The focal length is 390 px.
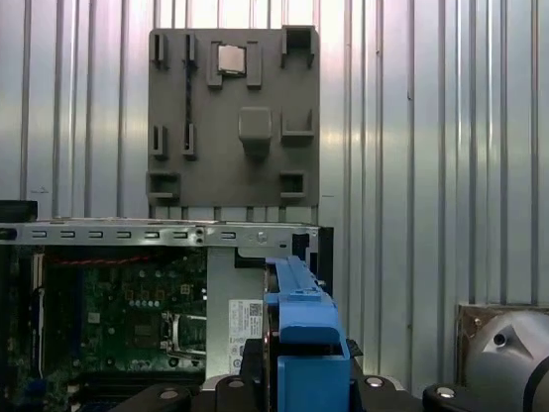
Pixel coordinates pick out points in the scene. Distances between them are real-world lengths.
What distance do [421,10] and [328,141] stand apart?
20.6cm

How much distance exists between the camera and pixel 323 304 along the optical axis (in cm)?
13.7

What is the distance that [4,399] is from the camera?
0.448m

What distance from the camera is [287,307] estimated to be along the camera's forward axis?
0.134 metres

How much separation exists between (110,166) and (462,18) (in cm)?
47.9

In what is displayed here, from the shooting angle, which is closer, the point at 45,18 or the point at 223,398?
the point at 223,398

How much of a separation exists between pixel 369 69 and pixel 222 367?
0.382 meters

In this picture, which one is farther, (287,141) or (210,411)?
(287,141)

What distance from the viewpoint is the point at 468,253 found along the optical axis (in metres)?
0.486

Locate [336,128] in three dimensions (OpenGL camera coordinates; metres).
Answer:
(0.077, 0.096, -0.487)

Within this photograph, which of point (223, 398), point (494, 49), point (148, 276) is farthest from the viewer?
point (494, 49)

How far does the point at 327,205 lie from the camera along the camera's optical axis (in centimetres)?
48.4

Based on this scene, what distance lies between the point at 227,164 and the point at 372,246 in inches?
7.99

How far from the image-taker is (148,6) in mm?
487

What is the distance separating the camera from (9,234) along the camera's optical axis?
12.02 inches

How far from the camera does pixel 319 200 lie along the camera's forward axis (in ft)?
1.587

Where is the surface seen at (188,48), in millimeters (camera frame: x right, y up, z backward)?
(-101, 187, -462)

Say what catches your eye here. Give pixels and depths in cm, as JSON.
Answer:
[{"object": "blue rail", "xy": [304, 360], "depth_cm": 11.8}]
